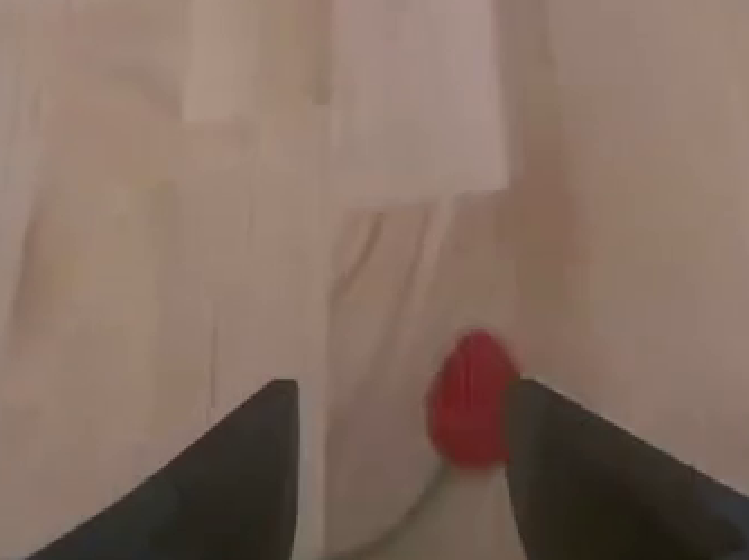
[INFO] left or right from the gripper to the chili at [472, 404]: right
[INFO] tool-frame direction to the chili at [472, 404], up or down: down
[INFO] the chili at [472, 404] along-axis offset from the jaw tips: 0.041 m
